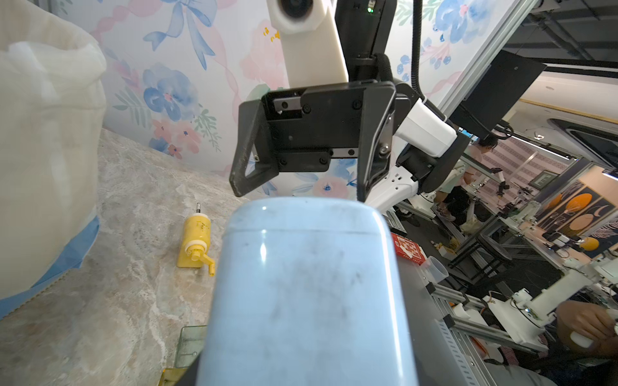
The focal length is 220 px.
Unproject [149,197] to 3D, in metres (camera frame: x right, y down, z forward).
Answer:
(-0.356, 0.003, 0.496)

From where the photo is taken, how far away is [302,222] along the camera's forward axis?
65 millimetres

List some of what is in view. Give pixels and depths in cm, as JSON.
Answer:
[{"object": "red box", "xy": [406, 249], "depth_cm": 82.8}]

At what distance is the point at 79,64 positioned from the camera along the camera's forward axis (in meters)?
0.19

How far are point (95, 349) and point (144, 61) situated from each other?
1.994 feet

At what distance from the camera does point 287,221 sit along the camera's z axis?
0.07 meters

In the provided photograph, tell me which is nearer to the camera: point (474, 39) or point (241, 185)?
point (241, 185)

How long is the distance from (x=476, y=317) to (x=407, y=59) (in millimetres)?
792

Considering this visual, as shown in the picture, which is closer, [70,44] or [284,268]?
[284,268]

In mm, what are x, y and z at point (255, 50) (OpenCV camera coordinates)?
(-127, -351, 553)

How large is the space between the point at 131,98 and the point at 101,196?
1.036 ft

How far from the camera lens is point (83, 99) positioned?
0.660 feet

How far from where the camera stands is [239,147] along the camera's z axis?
0.15 metres

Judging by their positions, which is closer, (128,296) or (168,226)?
(128,296)

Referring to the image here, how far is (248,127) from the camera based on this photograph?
0.16 metres

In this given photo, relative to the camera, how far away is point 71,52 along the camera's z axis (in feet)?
0.63

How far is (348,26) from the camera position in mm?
206

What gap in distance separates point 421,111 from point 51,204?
1.513 feet
